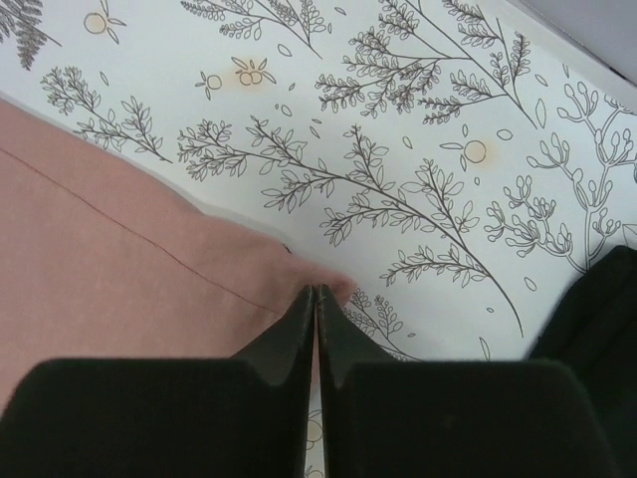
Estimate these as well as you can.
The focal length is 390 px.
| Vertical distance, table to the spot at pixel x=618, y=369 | 17 millimeters |
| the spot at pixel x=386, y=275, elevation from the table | 0 millimeters |
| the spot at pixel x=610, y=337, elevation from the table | 15 millimeters |
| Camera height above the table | 158 millimeters |
